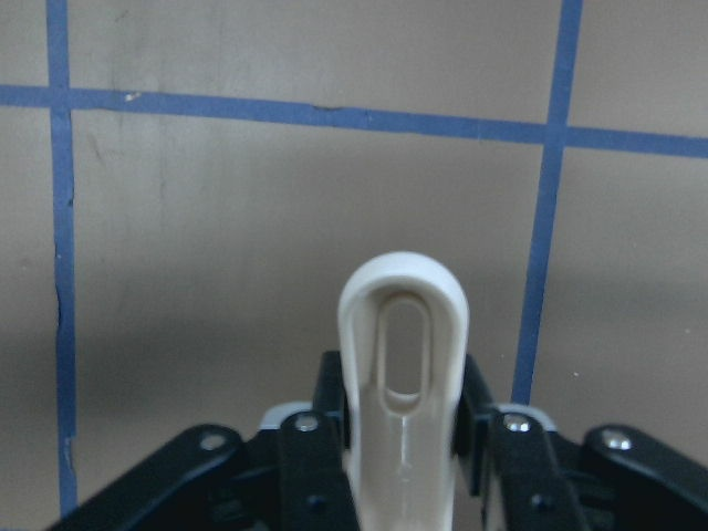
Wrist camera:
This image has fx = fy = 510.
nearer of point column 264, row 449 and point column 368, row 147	Point column 264, row 449
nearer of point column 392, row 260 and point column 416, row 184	Point column 392, row 260
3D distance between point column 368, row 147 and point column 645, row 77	13 cm
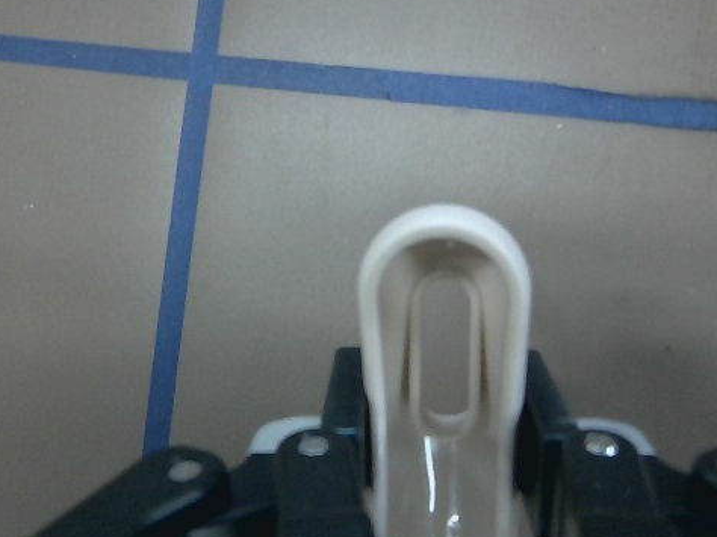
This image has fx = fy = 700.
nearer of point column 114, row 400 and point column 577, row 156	Point column 577, row 156
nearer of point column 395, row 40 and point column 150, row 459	Point column 150, row 459
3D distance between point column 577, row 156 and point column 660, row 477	13 cm
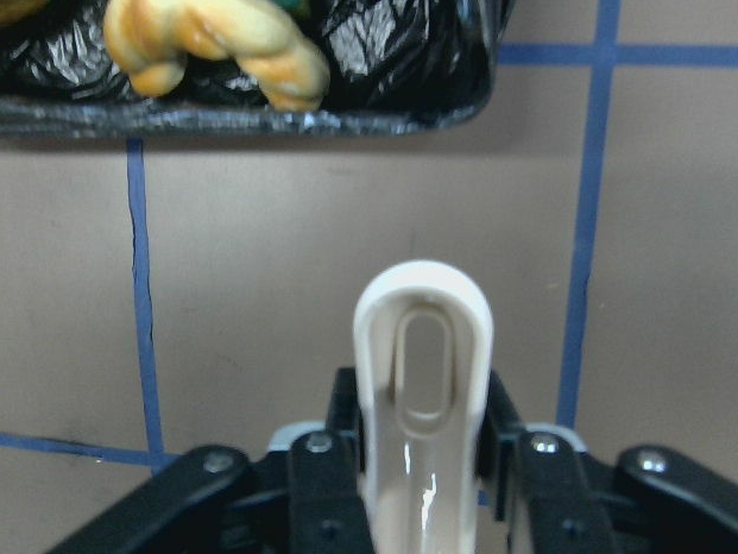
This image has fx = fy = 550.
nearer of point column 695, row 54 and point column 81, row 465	Point column 695, row 54
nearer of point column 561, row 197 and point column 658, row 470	Point column 658, row 470
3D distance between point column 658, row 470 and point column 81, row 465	34 cm
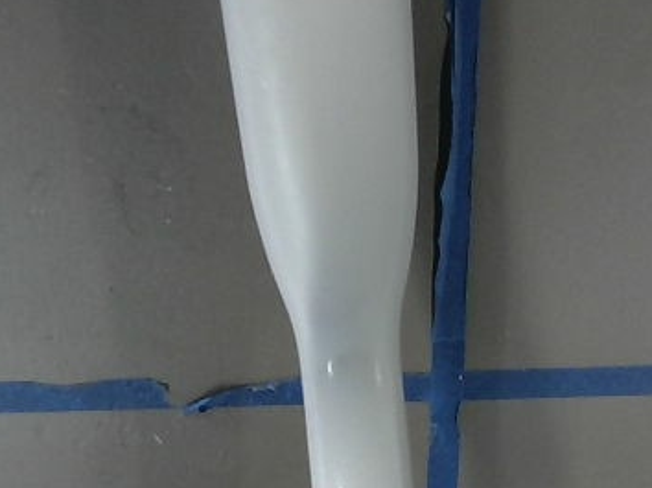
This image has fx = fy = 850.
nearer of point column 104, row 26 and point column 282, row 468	Point column 104, row 26
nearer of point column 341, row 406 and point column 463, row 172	Point column 341, row 406
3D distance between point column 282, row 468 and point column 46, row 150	12 cm
